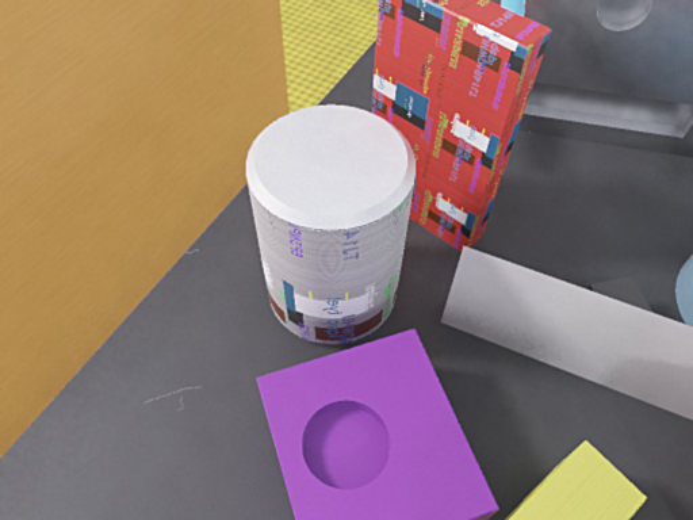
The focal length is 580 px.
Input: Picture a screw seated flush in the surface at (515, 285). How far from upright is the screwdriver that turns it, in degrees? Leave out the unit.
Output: 90
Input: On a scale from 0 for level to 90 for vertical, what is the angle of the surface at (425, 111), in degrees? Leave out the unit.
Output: 90
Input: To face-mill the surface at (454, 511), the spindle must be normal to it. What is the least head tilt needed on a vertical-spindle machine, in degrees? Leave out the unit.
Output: 0
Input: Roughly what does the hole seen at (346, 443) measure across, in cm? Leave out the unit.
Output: 4
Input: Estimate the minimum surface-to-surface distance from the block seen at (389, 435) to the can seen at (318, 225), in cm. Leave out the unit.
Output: 2
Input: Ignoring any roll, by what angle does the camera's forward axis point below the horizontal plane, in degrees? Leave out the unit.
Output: 55
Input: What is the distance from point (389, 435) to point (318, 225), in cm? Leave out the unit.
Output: 10
